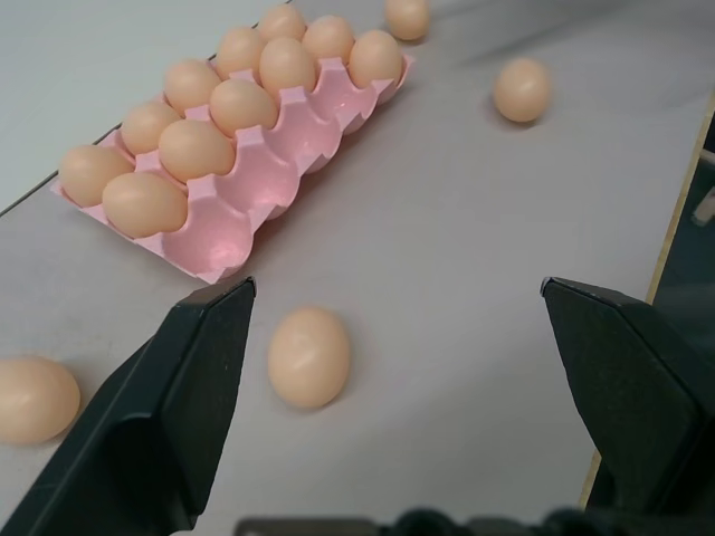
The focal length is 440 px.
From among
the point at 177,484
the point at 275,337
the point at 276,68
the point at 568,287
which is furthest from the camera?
the point at 276,68

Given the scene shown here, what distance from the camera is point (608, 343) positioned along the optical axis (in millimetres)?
78

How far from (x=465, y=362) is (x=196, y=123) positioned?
20.2cm

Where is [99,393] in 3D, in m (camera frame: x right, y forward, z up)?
(-0.037, 0.063, -0.018)

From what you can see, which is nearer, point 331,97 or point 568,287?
point 568,287

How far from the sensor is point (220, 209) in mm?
249

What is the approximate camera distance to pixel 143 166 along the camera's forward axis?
0.258 metres

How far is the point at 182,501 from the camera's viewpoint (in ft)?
0.214

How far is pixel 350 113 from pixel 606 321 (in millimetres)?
228

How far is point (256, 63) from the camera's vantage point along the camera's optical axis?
30.3 cm

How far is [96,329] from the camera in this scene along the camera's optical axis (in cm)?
23.6

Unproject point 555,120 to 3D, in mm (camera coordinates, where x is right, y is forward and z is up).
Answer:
(139, 309, 106)

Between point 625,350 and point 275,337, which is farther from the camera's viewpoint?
point 275,337

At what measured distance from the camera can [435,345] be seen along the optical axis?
21.8 centimetres

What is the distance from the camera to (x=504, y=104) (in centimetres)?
29.7

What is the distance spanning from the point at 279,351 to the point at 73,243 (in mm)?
170

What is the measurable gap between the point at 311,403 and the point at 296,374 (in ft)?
0.053

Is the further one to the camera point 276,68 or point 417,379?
point 276,68

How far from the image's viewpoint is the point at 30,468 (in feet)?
0.653

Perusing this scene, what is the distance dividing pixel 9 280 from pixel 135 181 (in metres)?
0.104

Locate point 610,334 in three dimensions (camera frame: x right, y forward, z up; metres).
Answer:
(0.045, 0.077, -0.011)

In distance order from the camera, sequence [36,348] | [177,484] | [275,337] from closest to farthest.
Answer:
[177,484] < [275,337] < [36,348]

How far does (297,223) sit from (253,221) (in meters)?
0.039
